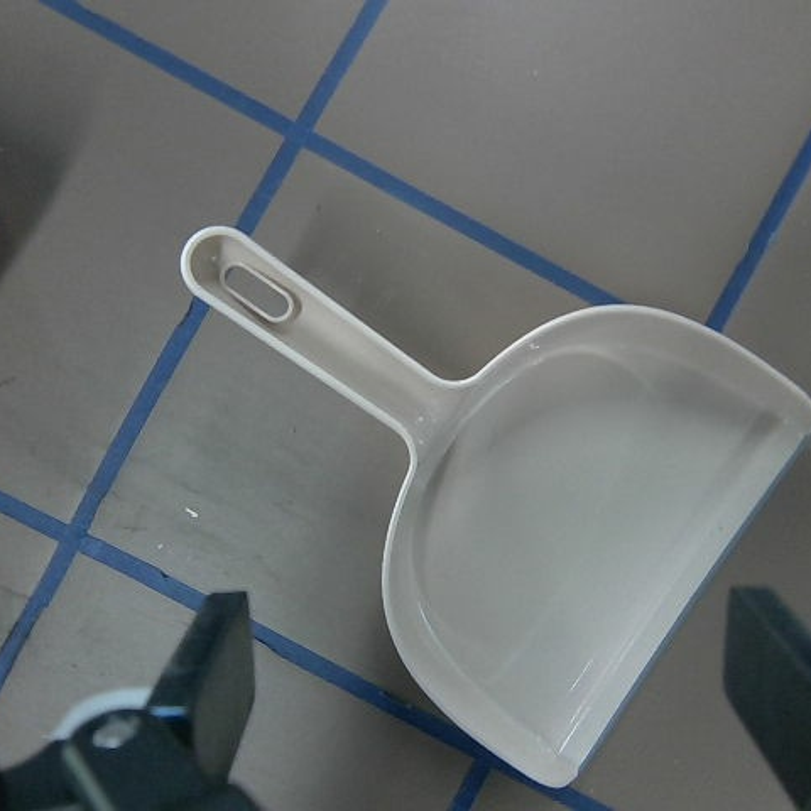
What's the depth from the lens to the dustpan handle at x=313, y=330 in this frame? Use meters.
0.347 m
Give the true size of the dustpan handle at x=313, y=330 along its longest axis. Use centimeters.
13.0 cm
